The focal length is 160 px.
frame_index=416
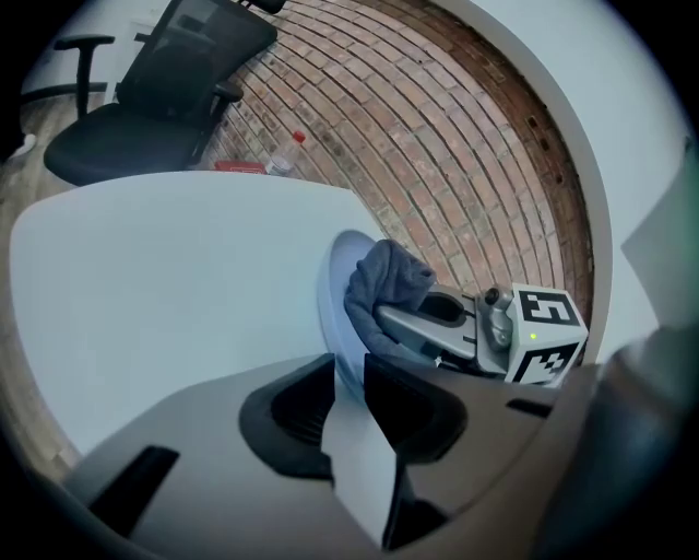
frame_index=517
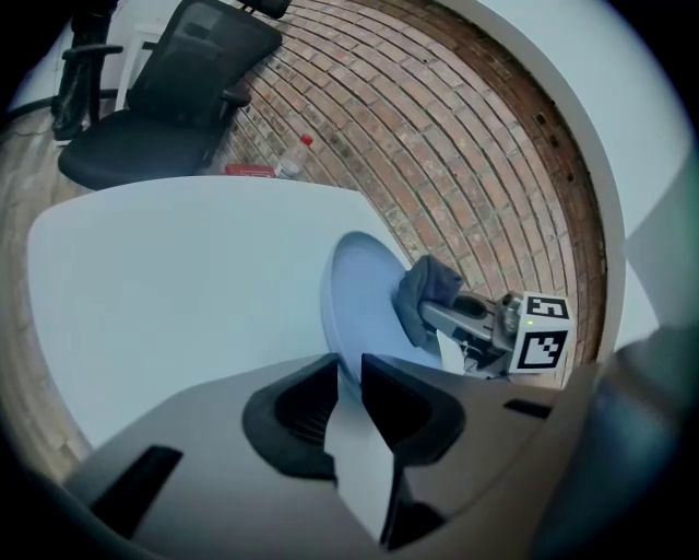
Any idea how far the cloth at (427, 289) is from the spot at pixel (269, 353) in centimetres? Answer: 19.9 centimeters
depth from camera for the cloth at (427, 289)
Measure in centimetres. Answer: 21.2 centimeters
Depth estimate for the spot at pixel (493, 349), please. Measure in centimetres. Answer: 14.5 centimeters
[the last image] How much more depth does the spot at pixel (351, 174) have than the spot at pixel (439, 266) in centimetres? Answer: 26.6 centimeters
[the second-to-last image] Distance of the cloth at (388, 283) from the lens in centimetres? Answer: 15.1 centimeters
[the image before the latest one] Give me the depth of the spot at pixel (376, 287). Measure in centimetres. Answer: 15.5 centimeters
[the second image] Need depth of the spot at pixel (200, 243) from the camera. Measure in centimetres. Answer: 9.4 centimeters
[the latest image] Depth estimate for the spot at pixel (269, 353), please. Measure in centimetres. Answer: 10.3 centimeters
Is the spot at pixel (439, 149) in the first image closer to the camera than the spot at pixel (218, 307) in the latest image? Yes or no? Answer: no
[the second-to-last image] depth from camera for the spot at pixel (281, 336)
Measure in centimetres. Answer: 11.4 centimeters
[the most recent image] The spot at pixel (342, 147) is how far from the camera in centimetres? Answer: 45.1 centimeters
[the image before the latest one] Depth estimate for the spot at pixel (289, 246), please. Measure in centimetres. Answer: 16.2 centimeters
